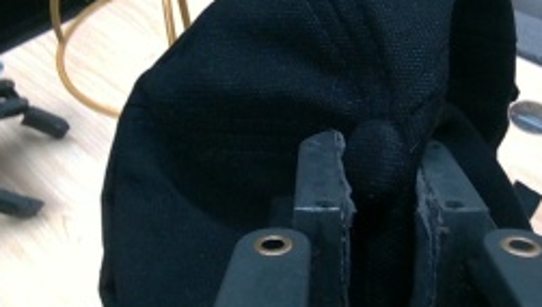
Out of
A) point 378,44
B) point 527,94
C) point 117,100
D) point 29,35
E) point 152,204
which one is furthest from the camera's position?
point 29,35

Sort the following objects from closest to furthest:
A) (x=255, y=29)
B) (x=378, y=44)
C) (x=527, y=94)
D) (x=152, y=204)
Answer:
(x=378, y=44), (x=255, y=29), (x=152, y=204), (x=527, y=94)

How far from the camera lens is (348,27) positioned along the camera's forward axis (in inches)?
3.99

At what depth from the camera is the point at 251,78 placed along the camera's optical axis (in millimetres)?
116

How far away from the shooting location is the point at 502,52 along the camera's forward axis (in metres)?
0.153

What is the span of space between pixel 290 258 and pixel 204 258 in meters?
0.075

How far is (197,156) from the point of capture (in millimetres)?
139

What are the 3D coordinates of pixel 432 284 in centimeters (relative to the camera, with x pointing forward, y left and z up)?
(7.8, -2.8, -2.2)

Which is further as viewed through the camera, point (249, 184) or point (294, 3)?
point (249, 184)

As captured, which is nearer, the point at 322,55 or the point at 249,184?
the point at 322,55

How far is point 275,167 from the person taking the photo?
12.5 cm

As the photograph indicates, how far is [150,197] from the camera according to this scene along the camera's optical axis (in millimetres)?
154

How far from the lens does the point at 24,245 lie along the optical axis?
429mm

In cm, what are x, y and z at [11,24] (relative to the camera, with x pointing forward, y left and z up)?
(156.9, 81.0, 40.7)

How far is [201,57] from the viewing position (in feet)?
0.426

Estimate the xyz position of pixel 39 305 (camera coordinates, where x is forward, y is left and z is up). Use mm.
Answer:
(391, 178, -118)

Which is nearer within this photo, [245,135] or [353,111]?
[353,111]

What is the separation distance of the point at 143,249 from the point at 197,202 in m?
0.022

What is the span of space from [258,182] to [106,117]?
432 mm

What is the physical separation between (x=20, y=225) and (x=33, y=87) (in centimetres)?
19.5

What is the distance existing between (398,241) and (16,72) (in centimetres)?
60.8

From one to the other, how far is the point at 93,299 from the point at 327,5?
35.4 centimetres

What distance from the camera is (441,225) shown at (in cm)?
7.4
